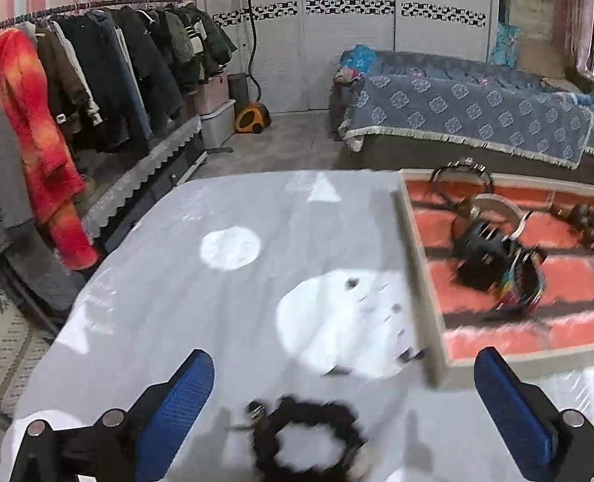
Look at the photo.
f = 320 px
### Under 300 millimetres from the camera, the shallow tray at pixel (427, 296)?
Yes

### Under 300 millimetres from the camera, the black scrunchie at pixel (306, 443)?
Yes

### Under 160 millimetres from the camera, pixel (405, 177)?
No

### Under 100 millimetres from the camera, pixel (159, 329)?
No

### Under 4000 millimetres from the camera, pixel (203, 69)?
Yes

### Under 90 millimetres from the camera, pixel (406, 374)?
No

